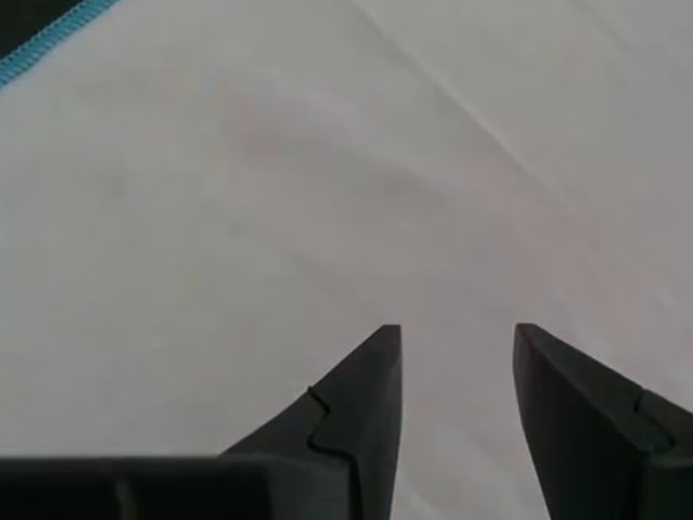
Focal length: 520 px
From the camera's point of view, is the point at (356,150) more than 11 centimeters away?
yep
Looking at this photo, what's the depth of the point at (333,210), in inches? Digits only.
7.2
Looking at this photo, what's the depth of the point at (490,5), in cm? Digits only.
21.2
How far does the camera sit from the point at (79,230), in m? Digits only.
0.168
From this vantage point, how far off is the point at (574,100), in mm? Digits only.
212
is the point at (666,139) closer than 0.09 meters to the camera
nope
